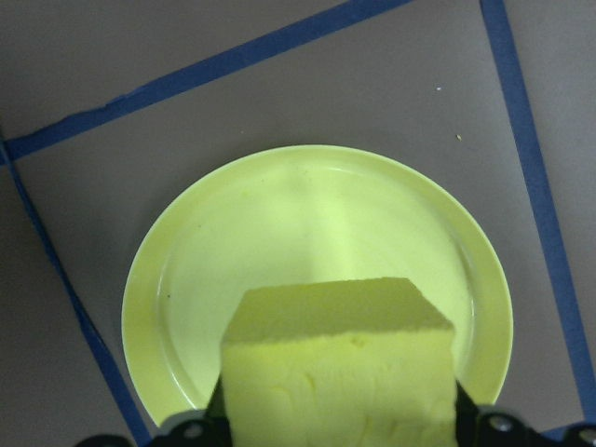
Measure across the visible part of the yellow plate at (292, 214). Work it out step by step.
Real size ~ 19.8 cm
Opposite edges: (125, 291), (501, 267)
Size in pixels = sqrt((501 - 125)**2 + (291 - 267)**2) = 377 px
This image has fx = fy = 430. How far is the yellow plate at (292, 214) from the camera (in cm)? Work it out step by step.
Distance = focal length * real size / size in pixels = 430 * 19.8 / 377 = 22.6 cm
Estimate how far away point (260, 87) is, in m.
0.21
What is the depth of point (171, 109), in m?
0.22
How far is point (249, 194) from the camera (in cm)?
22.4
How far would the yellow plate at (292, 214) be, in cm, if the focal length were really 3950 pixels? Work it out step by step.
Distance = focal length * real size / size in pixels = 3950 * 19.8 / 377 = 207.5 cm
